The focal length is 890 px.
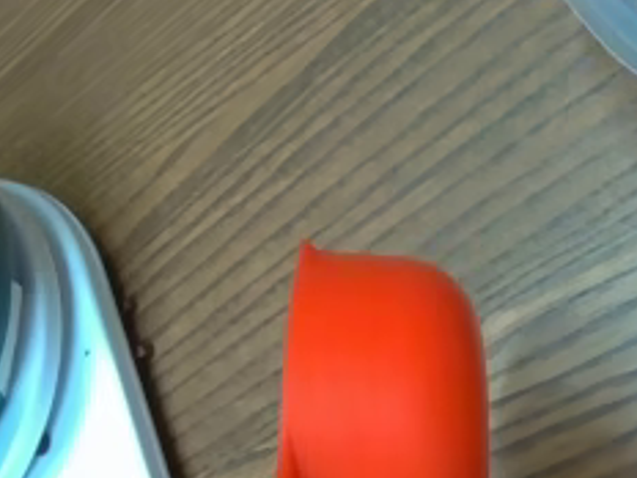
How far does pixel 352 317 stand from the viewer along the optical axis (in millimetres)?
126

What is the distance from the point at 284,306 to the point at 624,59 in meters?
0.142

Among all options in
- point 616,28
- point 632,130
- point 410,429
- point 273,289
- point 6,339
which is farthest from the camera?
point 273,289

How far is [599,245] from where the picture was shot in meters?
0.246

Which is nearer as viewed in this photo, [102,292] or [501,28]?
[501,28]

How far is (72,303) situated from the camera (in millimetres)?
308

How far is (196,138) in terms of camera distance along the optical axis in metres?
0.332

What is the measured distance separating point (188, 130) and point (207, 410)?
106 millimetres

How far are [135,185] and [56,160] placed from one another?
0.049 meters

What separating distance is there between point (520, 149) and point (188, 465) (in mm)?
148

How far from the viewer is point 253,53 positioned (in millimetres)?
328

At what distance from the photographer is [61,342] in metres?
0.304

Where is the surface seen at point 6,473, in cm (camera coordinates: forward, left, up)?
(28.8, 10.3, -7.7)

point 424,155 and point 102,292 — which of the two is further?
point 102,292

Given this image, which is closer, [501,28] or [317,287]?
[317,287]

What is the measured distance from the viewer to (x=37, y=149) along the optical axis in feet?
1.238

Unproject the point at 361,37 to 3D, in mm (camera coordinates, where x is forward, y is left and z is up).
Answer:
(306, -14, 68)

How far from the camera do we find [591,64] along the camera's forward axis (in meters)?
0.261

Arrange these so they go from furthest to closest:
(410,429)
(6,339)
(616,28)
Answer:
1. (6,339)
2. (616,28)
3. (410,429)

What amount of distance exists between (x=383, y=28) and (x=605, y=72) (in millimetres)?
78

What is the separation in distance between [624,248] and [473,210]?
46mm

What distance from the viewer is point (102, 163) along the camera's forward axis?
0.354 metres

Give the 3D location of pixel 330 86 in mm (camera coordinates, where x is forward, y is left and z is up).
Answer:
(307, -4, 51)
